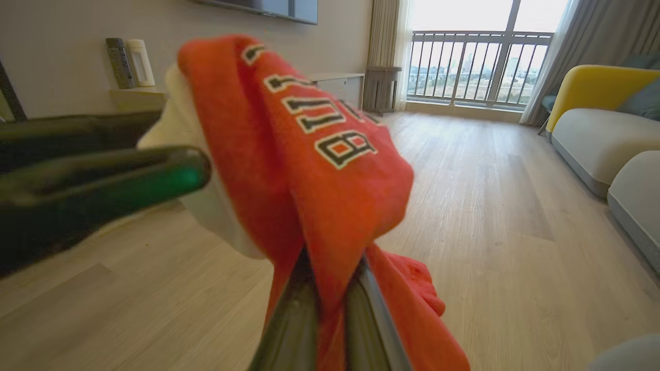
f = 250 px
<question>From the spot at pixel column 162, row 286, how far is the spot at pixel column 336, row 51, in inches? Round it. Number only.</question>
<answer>103</answer>
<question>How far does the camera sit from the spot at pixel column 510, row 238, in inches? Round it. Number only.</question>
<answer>40</answer>
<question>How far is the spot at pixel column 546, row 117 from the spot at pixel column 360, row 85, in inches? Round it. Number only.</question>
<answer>81</answer>
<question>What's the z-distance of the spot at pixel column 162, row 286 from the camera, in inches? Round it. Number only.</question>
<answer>31</answer>
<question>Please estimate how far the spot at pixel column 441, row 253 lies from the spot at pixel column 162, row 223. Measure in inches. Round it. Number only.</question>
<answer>45</answer>
